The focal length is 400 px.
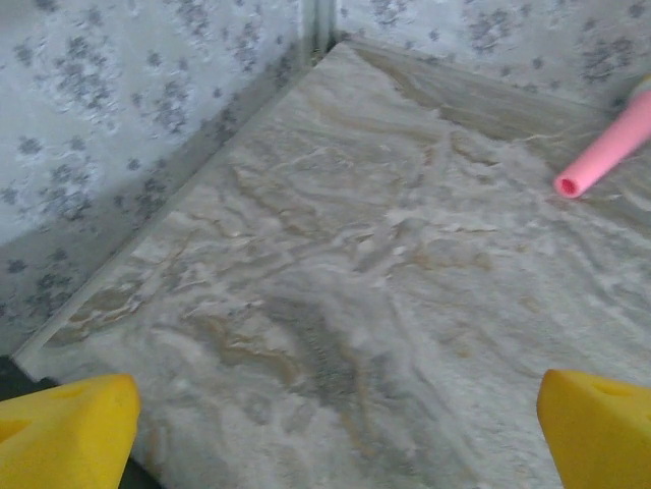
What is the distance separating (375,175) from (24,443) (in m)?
0.312

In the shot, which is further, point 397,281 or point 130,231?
point 130,231

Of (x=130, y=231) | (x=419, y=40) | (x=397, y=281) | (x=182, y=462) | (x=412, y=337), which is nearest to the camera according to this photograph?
(x=182, y=462)

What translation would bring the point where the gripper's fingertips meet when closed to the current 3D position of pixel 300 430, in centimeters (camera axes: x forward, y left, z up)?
(13.8, 1.9, -7.3)

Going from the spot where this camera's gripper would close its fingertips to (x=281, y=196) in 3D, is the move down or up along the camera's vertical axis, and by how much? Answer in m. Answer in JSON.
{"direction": "up", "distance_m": 0.076}

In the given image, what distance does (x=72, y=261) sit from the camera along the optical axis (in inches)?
12.41

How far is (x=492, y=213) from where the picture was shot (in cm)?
32.2

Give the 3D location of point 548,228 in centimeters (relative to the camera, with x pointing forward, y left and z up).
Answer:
(31.3, -17.2, 1.3)

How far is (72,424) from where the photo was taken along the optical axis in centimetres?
7.2

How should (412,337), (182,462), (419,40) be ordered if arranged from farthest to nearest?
(419,40) → (412,337) → (182,462)

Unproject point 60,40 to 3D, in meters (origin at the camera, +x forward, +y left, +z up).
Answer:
(0.244, 0.167, 0.127)

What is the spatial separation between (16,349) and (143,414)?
14.2cm

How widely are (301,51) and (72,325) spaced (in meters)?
0.409

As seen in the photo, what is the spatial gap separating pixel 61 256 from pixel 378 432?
0.266 metres

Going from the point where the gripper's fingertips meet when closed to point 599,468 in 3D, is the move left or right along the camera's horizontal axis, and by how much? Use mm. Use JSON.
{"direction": "right", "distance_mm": 48}

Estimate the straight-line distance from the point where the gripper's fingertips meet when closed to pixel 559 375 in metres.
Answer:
0.049

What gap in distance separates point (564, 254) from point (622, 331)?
0.065 metres

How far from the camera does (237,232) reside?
314mm

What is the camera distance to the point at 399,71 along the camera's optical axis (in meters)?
0.438

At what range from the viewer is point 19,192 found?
256 mm

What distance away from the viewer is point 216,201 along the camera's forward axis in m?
0.332

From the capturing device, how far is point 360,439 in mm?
228

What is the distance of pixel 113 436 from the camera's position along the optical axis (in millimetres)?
84

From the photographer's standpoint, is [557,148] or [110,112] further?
[557,148]

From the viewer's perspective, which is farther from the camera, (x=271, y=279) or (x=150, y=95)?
(x=150, y=95)

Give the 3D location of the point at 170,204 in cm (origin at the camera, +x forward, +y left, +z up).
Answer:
(34.1, 13.7, 3.5)
